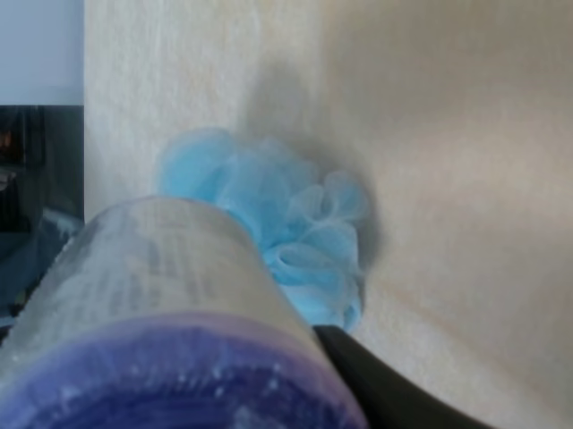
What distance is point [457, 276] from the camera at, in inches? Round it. Approx. 11in.
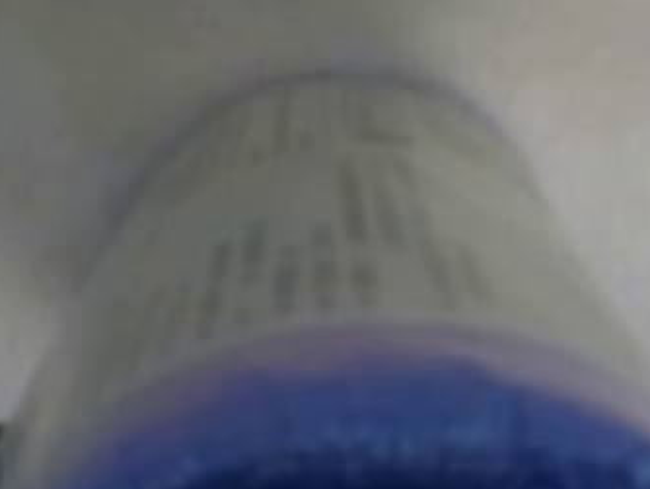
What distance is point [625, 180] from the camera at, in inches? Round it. Approx. 7in.
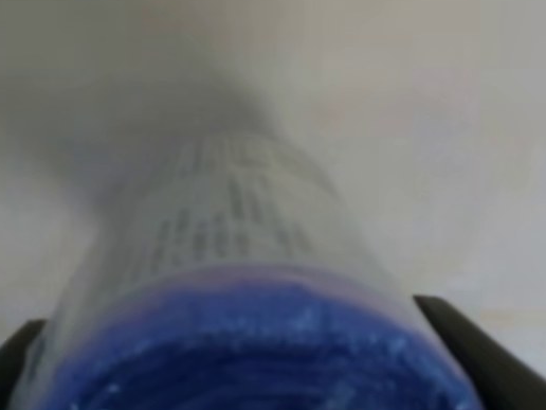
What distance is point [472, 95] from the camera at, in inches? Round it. Approx. 8in.
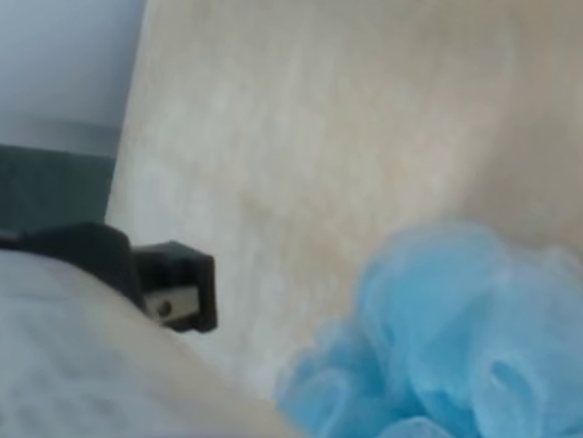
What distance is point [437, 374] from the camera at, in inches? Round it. Approx. 11in.
